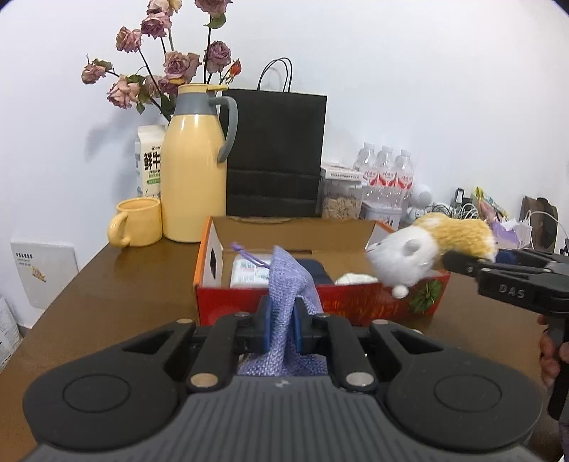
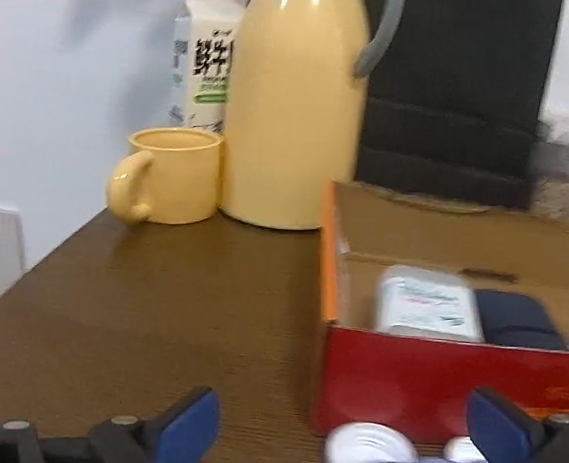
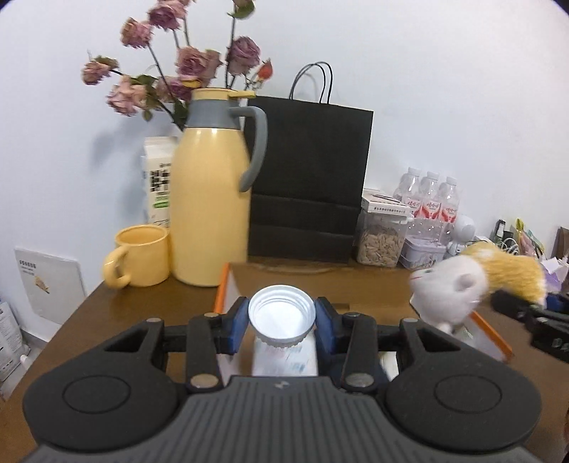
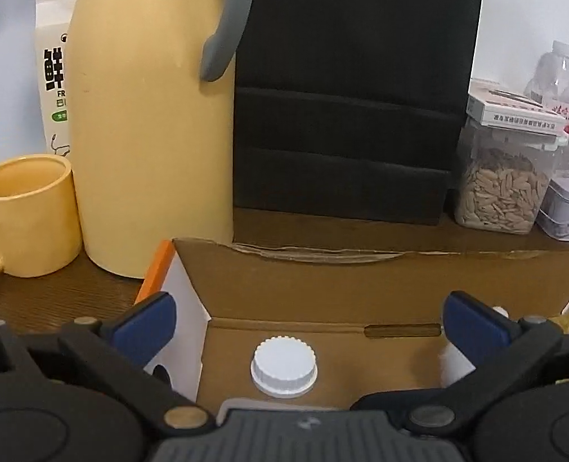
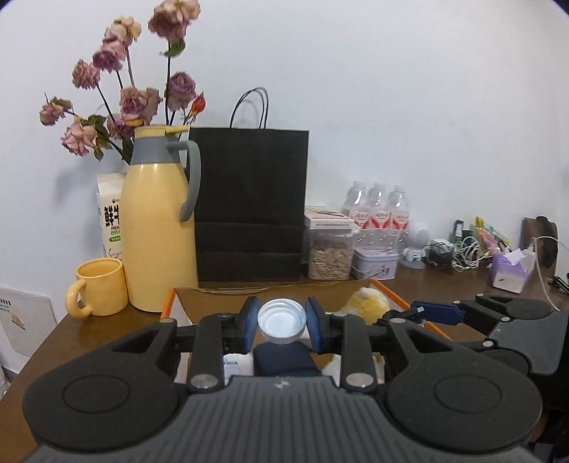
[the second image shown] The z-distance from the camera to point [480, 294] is 0.36 m.
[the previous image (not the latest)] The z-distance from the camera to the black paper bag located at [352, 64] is 0.38 m.
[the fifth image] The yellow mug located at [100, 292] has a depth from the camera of 0.36 m.
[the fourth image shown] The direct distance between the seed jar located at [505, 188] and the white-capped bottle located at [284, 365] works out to 0.31 m.
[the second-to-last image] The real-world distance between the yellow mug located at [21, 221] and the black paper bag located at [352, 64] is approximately 0.33 m.
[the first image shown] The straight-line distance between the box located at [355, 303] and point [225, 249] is 0.27 m.
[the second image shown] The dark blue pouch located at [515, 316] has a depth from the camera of 0.32 m.
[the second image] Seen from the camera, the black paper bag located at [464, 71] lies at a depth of 0.55 m.
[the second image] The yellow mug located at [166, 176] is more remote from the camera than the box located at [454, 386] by 0.24 m.
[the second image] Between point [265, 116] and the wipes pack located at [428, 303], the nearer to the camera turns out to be the wipes pack located at [428, 303].
